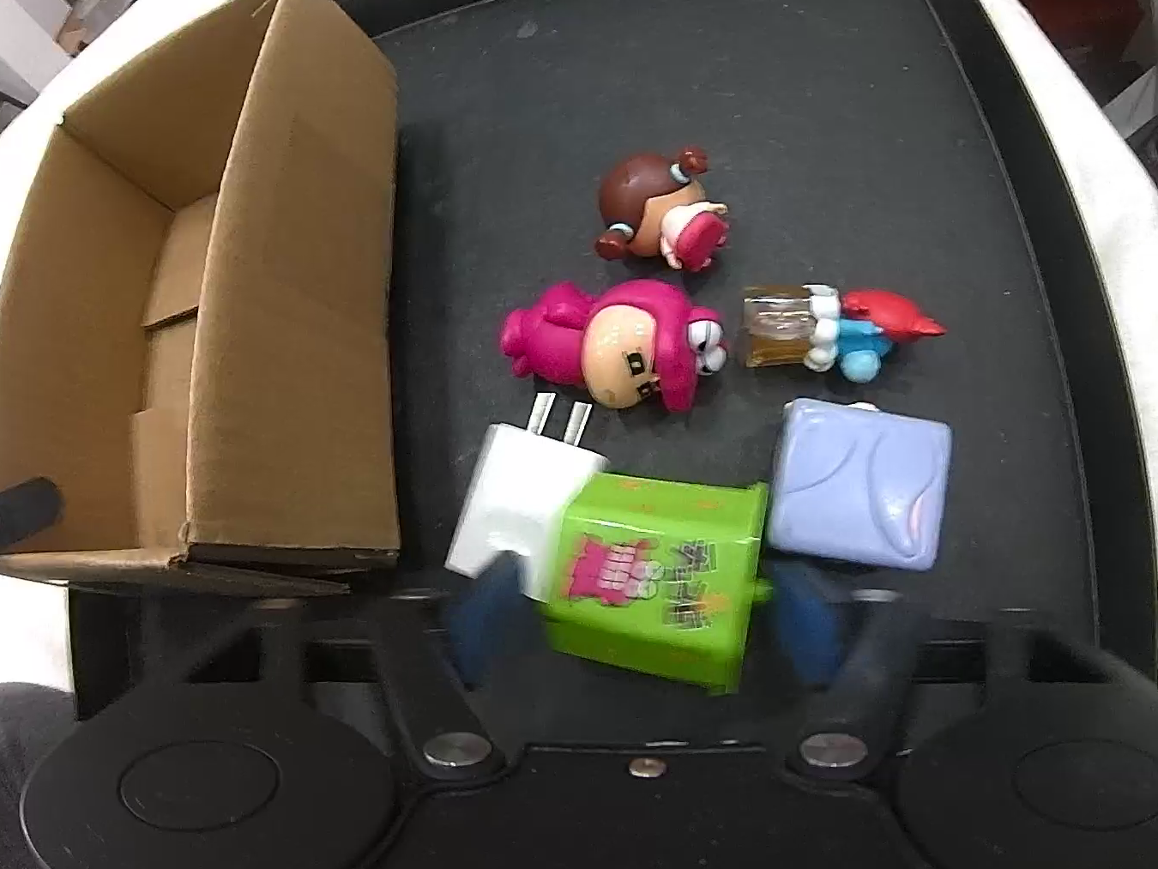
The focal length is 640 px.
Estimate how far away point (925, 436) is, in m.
0.147
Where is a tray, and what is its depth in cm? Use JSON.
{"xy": [800, 60], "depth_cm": 22.4}
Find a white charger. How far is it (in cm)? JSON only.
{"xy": [517, 497], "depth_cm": 17.6}
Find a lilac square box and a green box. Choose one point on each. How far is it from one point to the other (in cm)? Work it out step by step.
Lilac square box: at (860, 490), depth ≈ 14.5 cm
Green box: at (654, 566), depth ≈ 13.9 cm
Gap in the image plane ≈ 5.2 cm
Depth gap = 14.5 - 13.9 = 0.6 cm
Total distance = √(gap in the image plane² + depth gap²) = √(5.2² + 0.6²) = 5.2 cm
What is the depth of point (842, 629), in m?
0.091
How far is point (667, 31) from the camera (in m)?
0.237
